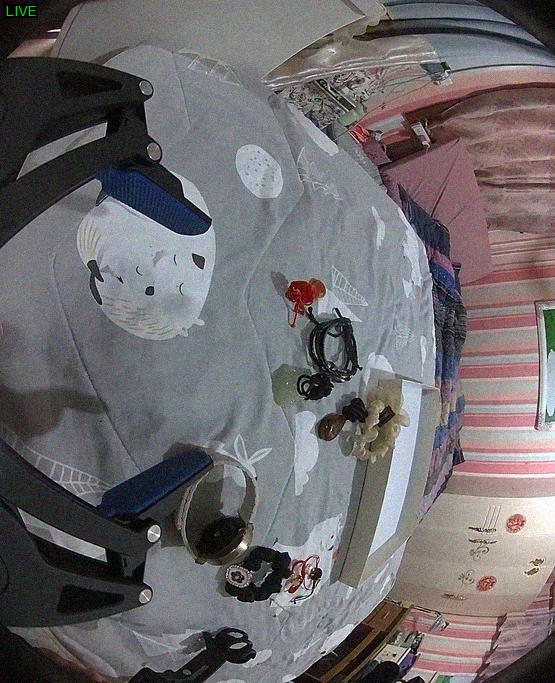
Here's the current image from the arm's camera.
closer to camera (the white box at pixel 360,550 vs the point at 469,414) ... the white box at pixel 360,550
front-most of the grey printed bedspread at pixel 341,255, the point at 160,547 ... the point at 160,547
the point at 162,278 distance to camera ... 14.5 cm
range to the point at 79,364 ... 10.7 cm
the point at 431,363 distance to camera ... 51.9 cm
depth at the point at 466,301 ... 248.5 cm
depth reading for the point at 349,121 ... 93.3 cm
